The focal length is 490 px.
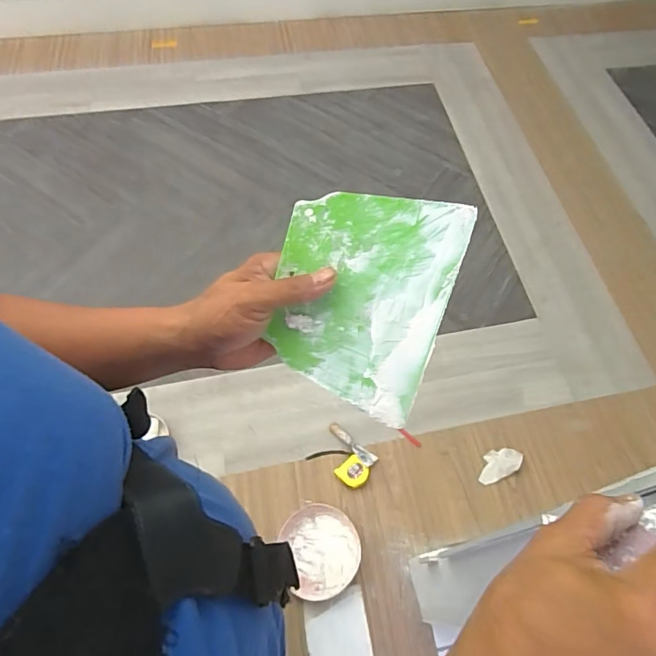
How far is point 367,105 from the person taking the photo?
202.4cm

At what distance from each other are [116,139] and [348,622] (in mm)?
1808

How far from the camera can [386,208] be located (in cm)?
35.2

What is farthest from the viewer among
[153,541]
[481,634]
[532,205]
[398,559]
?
[532,205]

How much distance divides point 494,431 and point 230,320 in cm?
123.4

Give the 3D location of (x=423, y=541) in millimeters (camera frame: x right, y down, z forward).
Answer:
(247, 544, 1281)

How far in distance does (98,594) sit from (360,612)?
1170 millimetres

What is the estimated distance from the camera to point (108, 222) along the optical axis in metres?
1.708

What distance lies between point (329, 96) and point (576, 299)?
51.15 inches

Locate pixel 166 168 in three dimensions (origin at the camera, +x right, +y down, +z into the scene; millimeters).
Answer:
(-599, -598, 1833)

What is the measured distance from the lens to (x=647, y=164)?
192.4cm

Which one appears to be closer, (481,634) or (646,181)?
(481,634)

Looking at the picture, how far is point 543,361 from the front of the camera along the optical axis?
1.517 meters

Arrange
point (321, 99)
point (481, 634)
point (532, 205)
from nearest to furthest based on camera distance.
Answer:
point (481, 634), point (532, 205), point (321, 99)

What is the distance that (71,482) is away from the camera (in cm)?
26.0

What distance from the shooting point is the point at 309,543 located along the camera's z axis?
129.6 centimetres

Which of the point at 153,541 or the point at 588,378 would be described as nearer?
the point at 153,541

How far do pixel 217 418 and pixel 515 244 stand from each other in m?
1.171

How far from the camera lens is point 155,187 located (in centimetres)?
176.0

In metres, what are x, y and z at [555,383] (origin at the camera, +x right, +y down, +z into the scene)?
(0.703, 0.169, 1.477)

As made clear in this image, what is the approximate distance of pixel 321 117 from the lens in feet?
6.551

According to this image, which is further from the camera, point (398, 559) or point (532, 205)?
point (532, 205)

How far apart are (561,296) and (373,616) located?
3.662 feet
